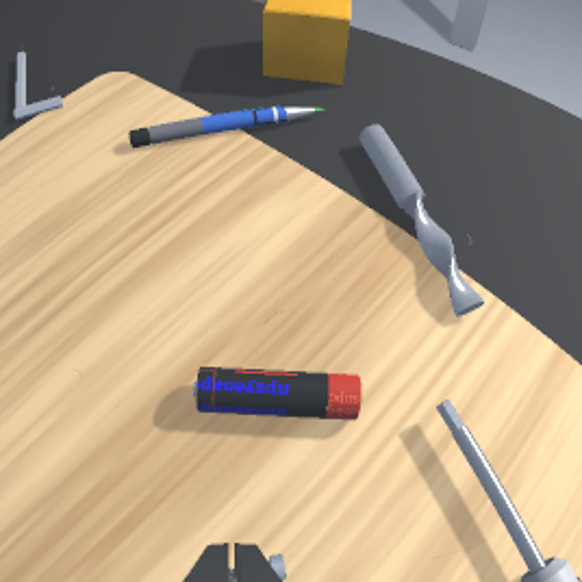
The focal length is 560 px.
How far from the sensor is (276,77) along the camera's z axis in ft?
0.90

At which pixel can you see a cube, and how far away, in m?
(307, 31), 0.249 m

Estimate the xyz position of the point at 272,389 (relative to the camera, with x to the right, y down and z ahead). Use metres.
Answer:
(-0.005, 0.029, 0.164)

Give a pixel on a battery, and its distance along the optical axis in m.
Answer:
[279, 394], 0.164 m

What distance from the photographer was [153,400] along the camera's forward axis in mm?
174

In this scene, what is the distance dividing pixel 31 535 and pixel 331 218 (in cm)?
15.9

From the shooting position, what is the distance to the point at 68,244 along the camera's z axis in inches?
8.18

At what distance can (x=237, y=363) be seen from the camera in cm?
18.3

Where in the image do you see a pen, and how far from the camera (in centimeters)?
(218, 124), 24.1 centimeters

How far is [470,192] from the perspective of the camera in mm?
237

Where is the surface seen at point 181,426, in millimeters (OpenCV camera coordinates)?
(-34, 43, 170)

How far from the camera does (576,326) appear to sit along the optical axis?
0.666 ft

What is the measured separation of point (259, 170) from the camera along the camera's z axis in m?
0.23

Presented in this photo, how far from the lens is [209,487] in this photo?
0.16 m
